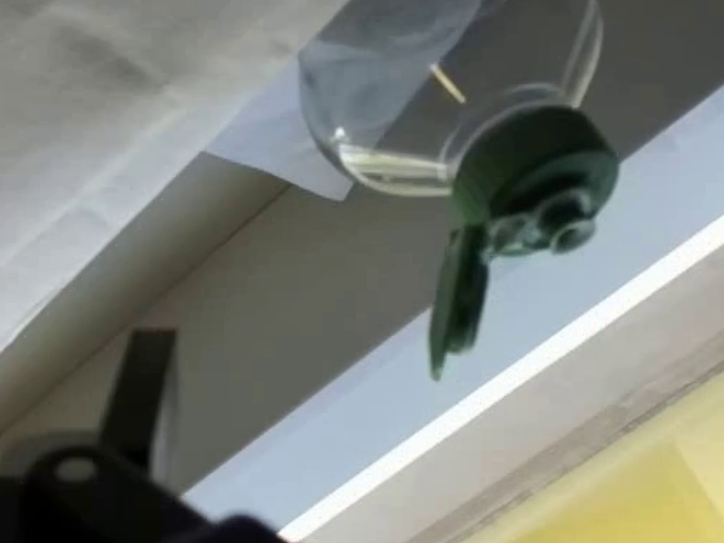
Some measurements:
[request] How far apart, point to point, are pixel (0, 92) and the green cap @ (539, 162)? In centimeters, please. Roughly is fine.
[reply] The 3D distance between pixel (0, 92) and the green cap @ (539, 162) comes to 10 cm.
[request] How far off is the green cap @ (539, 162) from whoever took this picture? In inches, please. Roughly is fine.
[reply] The z-distance from the camera to the green cap @ (539, 162) is 8 in.
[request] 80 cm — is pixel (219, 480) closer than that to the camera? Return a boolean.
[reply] True
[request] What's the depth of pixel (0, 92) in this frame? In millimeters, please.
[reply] Along the camera's viewing axis, pixel (0, 92) is 169 mm out.
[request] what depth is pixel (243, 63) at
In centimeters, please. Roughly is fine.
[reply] Along the camera's viewing axis, pixel (243, 63) is 19 cm out.
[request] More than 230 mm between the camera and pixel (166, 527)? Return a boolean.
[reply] False
